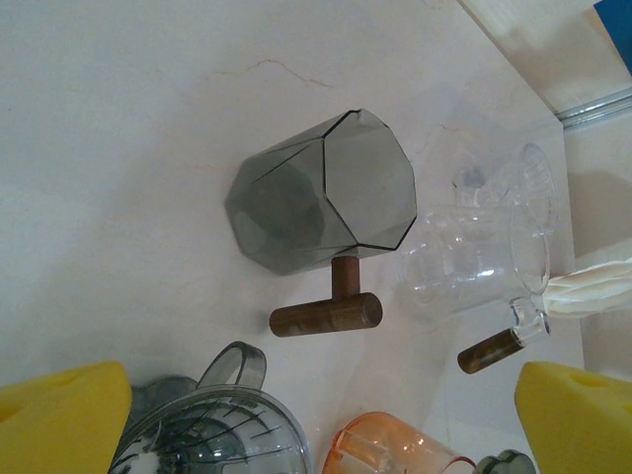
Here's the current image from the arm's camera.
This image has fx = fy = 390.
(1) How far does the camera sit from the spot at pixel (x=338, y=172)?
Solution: Roughly 0.208 m from the viewpoint.
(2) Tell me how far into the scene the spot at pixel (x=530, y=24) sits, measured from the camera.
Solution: Close to 0.612 m.
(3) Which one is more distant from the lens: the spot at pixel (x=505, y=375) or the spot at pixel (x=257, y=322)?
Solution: The spot at pixel (x=505, y=375) is farther.
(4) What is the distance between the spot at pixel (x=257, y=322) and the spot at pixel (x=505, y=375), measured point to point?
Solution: approx 0.370 m
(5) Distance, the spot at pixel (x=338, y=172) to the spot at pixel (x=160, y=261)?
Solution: Close to 0.118 m.
